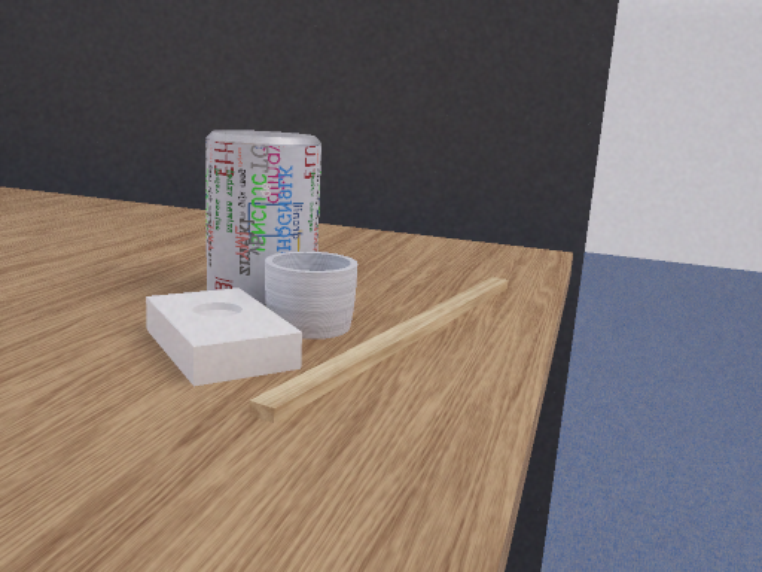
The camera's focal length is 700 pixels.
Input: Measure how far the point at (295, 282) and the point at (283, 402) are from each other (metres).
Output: 0.105m.
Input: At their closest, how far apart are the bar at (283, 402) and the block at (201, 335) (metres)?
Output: 0.014m.
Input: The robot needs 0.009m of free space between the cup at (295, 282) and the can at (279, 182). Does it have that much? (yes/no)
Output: No.
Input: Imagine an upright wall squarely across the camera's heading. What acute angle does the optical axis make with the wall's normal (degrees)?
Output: 15 deg.
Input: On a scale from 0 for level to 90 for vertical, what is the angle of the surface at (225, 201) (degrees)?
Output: 90 deg.
